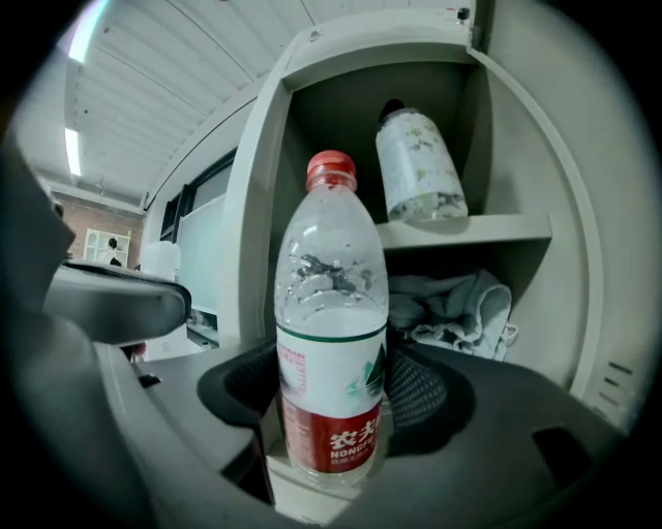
- the bottle at (331,341)/the locker at (258,207) farther from lens: The locker
- the surface at (243,219) depth estimate: 10.2 cm
- true distance the locker at (258,207) to the bottle at (331,341): 11.2 cm
- farther one between the surface at (416,312) and the surface at (241,321): The surface at (416,312)
- the surface at (399,211) distance from viewpoint: 11.8 cm
